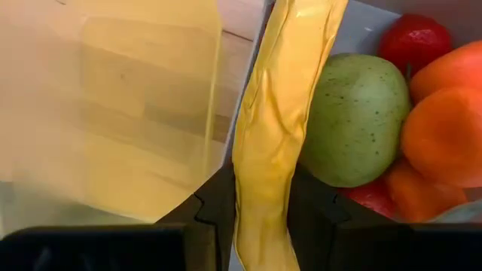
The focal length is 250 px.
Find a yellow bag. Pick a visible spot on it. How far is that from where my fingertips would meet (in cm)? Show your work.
Where the fingertips would meet: at (263, 176), depth ≈ 10.9 cm
Yellow bag: at (305, 19), depth ≈ 8.1 cm
Ahead = object depth - fingertip depth = 8.1 - 10.9 = -2.8 cm
Right of the fingertips ≈ 1.1 cm
Down from the fingertips ≈ -5.7 cm
Straight-line distance = √(ahead² + right² + down²) = √((-2.8)² + 1.1² + (-5.7)²) = 6.4 cm
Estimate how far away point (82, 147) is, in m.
0.21
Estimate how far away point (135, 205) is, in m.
0.22
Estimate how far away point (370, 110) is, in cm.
11.8
